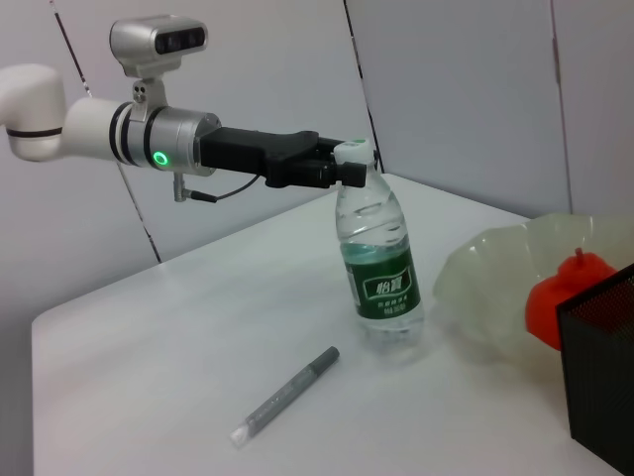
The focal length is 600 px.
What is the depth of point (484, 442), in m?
0.436
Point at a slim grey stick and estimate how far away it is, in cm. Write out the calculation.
Location: (309, 374)
Edges: (233, 441), (337, 349)
Apparent size = √((337 - 233)² + (441 - 349)²) = 139 px
Real size ≈ 12.6 cm
Depth = focal length × real size / apparent size = 600 × 12.6 / 139 = 54.4 cm
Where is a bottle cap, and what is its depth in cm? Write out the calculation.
Location: (358, 151)
Edges: (334, 151), (372, 151)
Apparent size = 372 - 334 = 38 px
Real size ≈ 3.1 cm
Depth = focal length × real size / apparent size = 600 × 3.1 / 38 = 48.9 cm
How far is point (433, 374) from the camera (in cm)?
51.8
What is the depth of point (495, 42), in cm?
68.6
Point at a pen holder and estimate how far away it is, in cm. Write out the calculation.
Location: (590, 407)
Edges: (595, 286), (595, 453)
Apparent size = 453 - 286 = 167 px
Real size ≈ 11.2 cm
Depth = focal length × real size / apparent size = 600 × 11.2 / 167 = 40.2 cm
